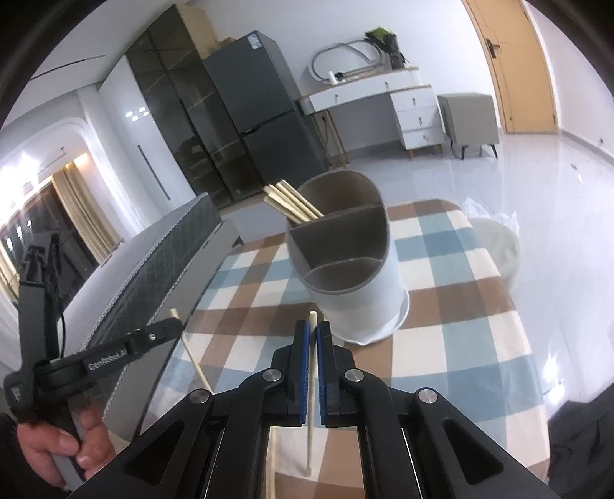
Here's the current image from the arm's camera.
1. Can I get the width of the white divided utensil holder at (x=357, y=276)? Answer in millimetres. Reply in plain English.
It measures about 102 mm.
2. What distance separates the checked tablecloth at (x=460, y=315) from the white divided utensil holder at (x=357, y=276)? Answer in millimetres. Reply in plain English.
Looks like 149 mm.
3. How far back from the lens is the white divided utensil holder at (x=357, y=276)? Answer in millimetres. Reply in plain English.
Around 223 mm.
